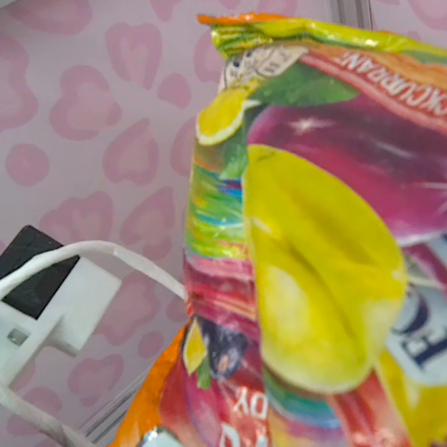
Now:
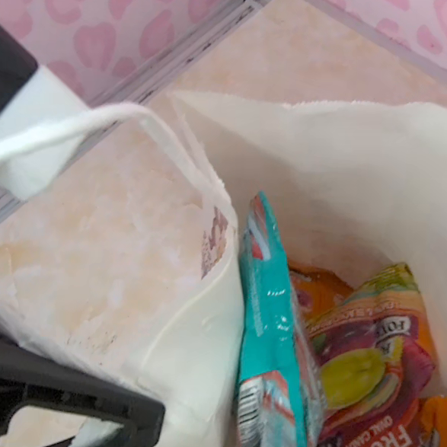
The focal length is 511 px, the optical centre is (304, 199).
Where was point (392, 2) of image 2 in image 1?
out of view
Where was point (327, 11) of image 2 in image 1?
hidden
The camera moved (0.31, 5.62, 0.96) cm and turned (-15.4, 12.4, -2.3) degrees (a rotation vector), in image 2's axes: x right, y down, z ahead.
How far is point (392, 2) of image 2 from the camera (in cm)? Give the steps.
Same point in image 1: out of view, so can't triangulate
Depth by eye ≈ 61.0 cm
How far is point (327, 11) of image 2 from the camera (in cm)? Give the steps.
Same point in image 1: hidden, so can't triangulate
Depth by eye ≈ 66.6 cm
